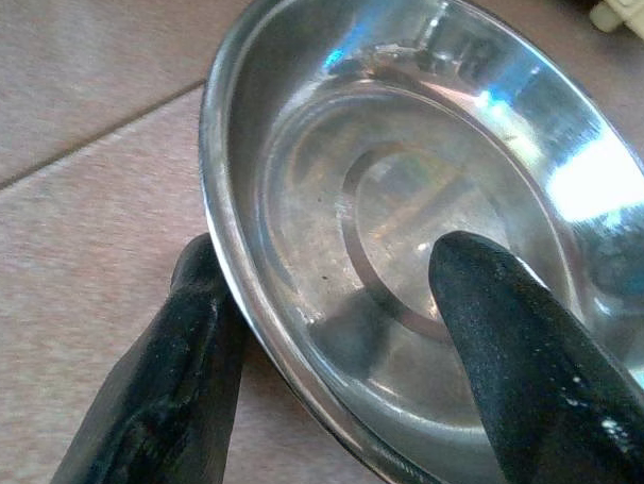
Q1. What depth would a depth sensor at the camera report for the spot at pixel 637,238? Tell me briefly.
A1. Estimated at 16.1cm.

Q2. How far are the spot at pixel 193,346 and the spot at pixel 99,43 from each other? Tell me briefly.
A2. The distance is about 10.9cm.

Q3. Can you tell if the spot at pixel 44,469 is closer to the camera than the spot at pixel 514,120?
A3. Yes.

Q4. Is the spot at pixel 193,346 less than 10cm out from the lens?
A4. Yes.

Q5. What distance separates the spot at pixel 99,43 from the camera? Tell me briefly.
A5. Roughly 12.7cm.

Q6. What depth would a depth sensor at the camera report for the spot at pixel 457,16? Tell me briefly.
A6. It's 15.4cm away.

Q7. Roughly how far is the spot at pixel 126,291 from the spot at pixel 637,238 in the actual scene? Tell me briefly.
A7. It's about 17.6cm.

